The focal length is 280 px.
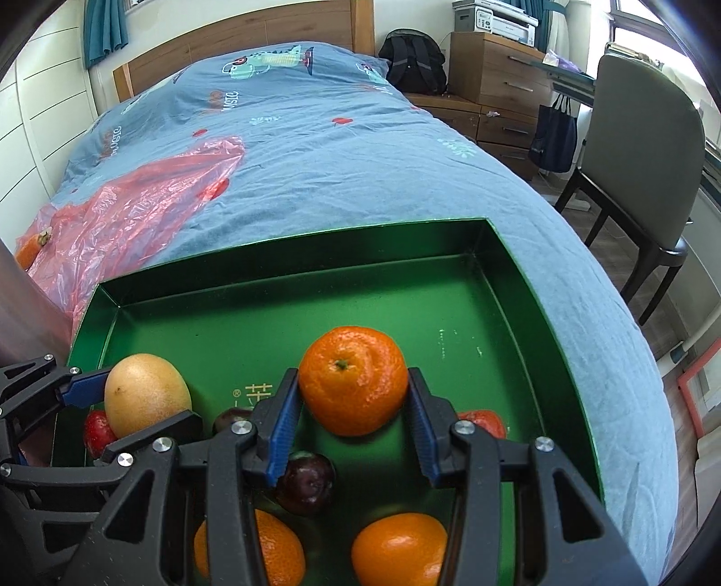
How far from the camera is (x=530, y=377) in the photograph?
125mm

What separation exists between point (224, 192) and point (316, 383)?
26.6 centimetres

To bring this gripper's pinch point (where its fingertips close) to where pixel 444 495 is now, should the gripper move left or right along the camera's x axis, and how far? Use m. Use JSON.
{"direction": "right", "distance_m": 0.040}

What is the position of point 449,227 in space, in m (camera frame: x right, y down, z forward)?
(0.063, -0.048, 0.166)

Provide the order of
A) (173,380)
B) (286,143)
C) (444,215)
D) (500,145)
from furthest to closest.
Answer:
(500,145)
(286,143)
(444,215)
(173,380)

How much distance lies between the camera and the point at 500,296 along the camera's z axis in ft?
0.507

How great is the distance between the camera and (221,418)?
0.108 m

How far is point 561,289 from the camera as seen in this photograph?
0.515 feet

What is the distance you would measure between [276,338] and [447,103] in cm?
142.1

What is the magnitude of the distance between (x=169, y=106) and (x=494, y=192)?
1090 millimetres

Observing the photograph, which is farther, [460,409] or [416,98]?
[416,98]

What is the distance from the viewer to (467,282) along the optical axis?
170 mm

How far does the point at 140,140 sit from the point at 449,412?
3.747ft

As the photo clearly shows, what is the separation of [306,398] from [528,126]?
1712 millimetres

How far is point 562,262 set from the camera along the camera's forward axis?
6.89 inches

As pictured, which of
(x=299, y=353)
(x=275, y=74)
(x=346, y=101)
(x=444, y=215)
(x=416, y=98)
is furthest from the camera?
(x=416, y=98)

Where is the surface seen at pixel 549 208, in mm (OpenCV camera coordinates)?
(230, -109, 250)

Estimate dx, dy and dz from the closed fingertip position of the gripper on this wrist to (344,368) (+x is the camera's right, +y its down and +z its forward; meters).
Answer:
(-0.004, -0.013, -0.034)

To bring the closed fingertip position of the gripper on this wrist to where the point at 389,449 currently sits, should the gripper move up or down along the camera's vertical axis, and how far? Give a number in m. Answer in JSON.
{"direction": "down", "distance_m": 0.030}

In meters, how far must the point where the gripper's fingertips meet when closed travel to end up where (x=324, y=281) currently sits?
0.070

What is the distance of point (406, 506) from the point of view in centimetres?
9.6

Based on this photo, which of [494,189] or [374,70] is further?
[374,70]

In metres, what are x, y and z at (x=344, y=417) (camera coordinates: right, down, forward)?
(-0.003, 0.041, 0.094)

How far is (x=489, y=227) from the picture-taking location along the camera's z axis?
158 millimetres

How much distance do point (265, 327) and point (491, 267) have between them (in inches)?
5.75

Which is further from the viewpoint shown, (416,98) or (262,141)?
(416,98)

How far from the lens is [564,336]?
5.28 inches
